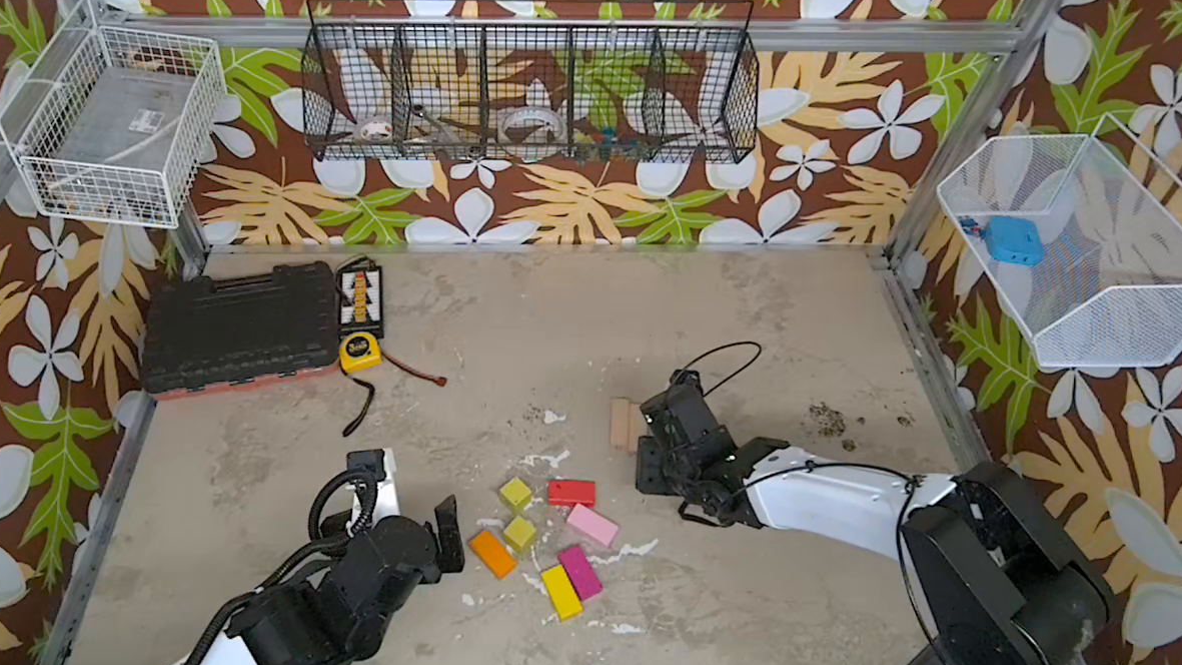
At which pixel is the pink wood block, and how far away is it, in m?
(582, 518), 0.921 m
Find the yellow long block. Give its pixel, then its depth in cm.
(562, 593), 86.7 cm
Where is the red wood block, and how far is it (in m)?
(557, 493), 0.945 m
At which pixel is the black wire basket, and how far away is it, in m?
(430, 80), 1.000 m
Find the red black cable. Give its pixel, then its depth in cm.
(437, 379), 106.6 cm
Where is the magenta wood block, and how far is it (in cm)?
(586, 581), 87.9 cm
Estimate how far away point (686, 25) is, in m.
0.942
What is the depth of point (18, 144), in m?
0.759
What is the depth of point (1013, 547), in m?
0.515
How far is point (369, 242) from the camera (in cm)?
126.9
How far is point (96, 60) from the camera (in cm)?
91.7
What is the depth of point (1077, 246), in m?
0.846
